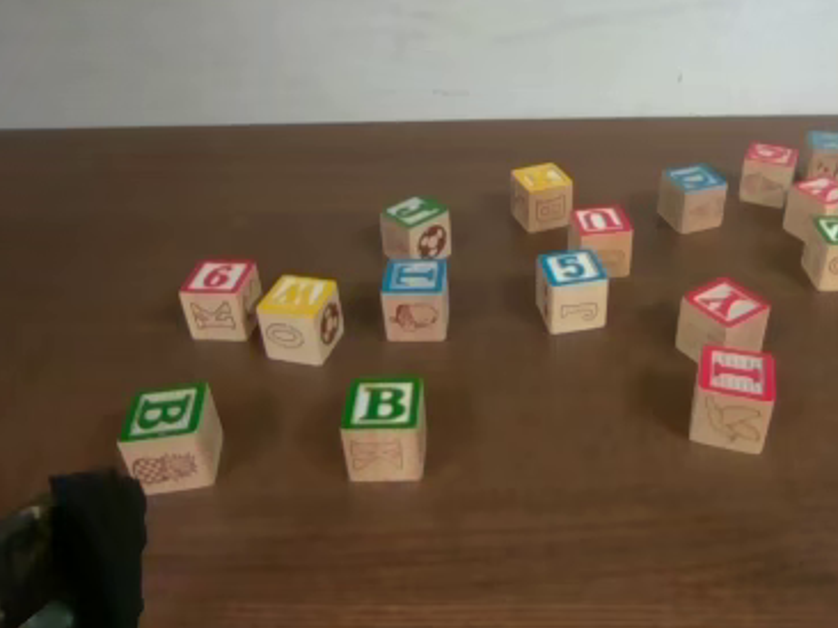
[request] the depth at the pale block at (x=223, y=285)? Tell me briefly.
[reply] Roughly 0.371 m.
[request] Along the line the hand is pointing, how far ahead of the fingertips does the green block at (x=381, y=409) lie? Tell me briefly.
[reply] Approximately 0.167 m.
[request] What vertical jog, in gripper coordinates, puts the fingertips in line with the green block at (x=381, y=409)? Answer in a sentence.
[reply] Move 0.119 m down.
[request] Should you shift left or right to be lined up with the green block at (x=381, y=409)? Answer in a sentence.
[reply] The answer is left.
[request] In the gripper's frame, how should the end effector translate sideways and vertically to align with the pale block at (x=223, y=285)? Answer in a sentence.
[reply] You'd move 0.142 m left and 0.111 m down.
